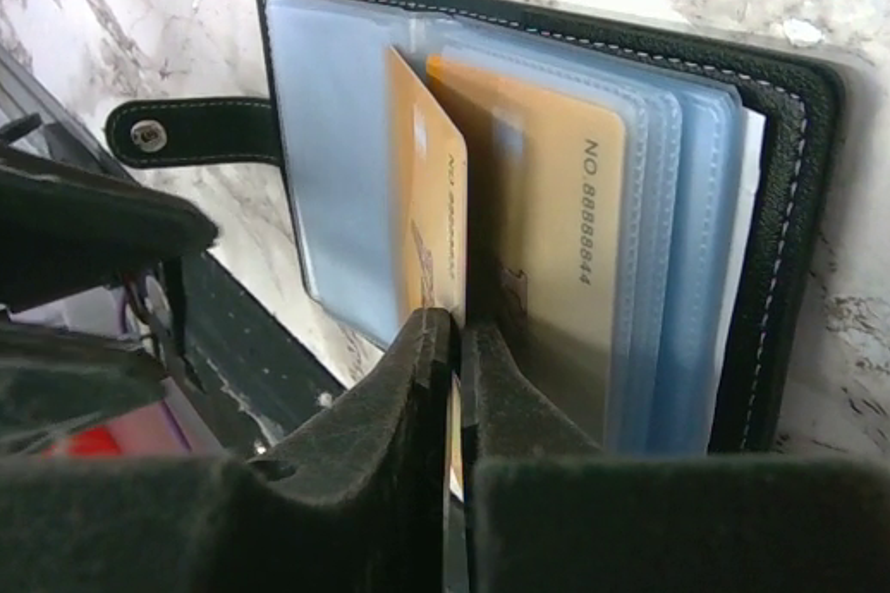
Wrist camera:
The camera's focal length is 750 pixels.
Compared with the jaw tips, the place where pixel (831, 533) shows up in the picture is lower.
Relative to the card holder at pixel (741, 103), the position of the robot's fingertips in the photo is lower.
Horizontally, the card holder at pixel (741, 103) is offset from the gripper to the right.
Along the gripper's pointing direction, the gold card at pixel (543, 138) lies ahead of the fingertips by 1.1 centimeters.
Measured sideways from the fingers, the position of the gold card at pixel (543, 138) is 1.5 centimeters right.
